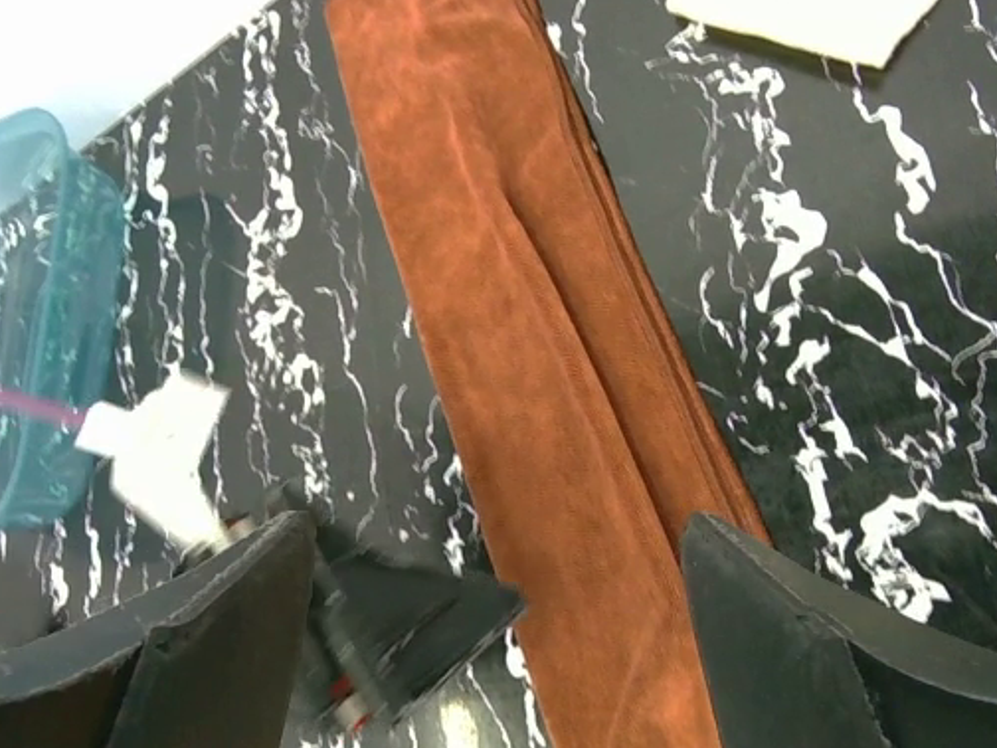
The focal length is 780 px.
Operator: fingertips—the brown towel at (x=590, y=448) distance?
Robot: 23.9 cm.
